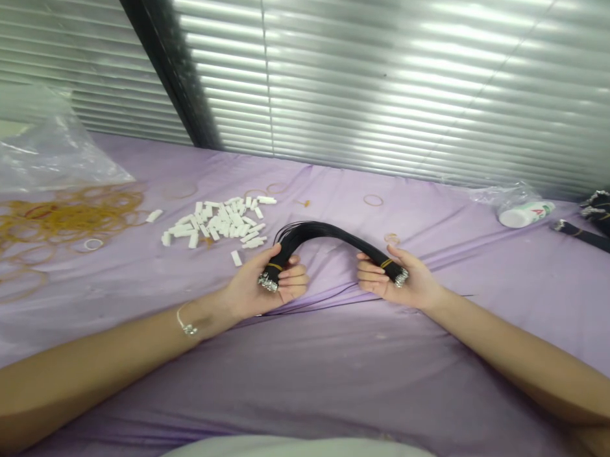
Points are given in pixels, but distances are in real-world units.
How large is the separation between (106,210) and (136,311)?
0.765 ft

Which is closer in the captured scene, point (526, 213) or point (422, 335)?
point (422, 335)

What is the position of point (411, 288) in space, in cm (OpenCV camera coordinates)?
(14.5, 10.9, 26.7)

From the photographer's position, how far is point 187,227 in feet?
1.147

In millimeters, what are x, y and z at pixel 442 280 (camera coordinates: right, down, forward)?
(229, 115, 324)

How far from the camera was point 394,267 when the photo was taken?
0.275 metres

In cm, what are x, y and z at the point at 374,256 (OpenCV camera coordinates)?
(10.4, 5.6, 30.1)

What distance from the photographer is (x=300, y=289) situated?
0.265 m

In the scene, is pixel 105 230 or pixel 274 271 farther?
pixel 105 230

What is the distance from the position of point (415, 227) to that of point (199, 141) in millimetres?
546

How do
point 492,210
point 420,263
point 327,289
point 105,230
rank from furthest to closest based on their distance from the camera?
1. point 492,210
2. point 105,230
3. point 327,289
4. point 420,263

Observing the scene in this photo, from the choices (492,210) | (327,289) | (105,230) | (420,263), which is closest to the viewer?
(420,263)

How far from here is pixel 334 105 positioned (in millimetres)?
442

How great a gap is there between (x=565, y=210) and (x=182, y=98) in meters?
0.925

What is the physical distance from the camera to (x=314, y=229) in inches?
12.52

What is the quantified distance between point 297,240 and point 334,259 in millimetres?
76

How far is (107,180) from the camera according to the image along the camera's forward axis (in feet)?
1.307

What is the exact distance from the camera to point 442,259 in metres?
0.353

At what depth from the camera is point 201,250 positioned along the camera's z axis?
32.8 centimetres

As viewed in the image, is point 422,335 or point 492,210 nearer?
point 422,335

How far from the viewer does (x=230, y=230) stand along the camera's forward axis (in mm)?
352

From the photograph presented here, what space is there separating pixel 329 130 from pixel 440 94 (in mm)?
233

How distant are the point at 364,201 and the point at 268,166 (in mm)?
247
